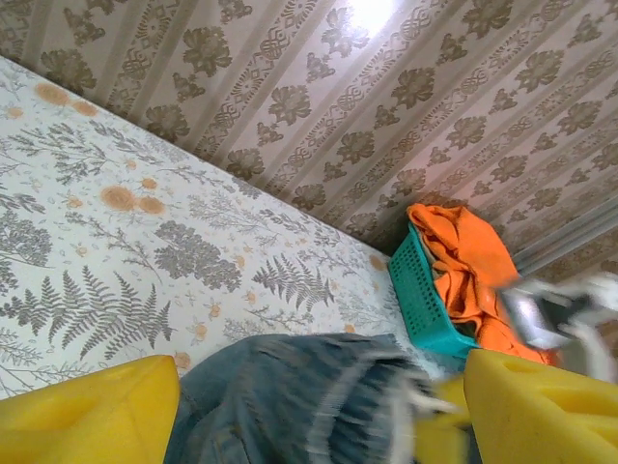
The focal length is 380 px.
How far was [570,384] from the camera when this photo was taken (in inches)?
2.82

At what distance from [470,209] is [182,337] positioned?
2.091 feet

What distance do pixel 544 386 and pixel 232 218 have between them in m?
0.547

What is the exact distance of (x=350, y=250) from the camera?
74.9 cm

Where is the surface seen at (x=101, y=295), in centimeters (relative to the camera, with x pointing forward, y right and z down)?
(39.2, -22.1, 6.6)

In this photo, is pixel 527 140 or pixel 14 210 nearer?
pixel 14 210

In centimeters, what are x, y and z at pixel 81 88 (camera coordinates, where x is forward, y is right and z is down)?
(53.6, -33.2, -20.7)

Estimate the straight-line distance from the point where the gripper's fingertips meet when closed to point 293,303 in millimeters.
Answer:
476

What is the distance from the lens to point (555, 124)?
2.144 feet

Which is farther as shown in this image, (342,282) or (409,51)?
(342,282)

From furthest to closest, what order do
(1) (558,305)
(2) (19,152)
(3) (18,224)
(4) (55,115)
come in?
(4) (55,115) > (2) (19,152) > (3) (18,224) > (1) (558,305)

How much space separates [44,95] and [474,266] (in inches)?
28.41

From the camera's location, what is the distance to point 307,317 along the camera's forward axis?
0.565 meters

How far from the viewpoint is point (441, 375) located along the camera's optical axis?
2.287 feet

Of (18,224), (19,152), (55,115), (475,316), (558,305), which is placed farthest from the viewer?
(475,316)

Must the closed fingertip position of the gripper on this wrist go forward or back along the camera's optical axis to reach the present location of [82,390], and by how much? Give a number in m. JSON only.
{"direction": "back", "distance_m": 0.020}

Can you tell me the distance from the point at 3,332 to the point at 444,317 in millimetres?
571

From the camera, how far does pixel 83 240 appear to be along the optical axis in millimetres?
416

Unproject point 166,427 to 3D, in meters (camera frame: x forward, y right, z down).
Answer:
(0.089, -0.035, 0.046)

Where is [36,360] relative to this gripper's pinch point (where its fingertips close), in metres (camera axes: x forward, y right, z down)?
(0.231, -0.243, 0.077)

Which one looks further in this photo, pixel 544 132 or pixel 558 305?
pixel 544 132

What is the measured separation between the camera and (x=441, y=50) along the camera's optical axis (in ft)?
1.782

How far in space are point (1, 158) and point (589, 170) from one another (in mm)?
955

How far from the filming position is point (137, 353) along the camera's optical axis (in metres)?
0.382

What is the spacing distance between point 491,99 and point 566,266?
1.594 ft

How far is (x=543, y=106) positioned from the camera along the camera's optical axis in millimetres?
627

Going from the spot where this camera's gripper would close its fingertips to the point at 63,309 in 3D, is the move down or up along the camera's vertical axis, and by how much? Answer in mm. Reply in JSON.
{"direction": "down", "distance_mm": 40}
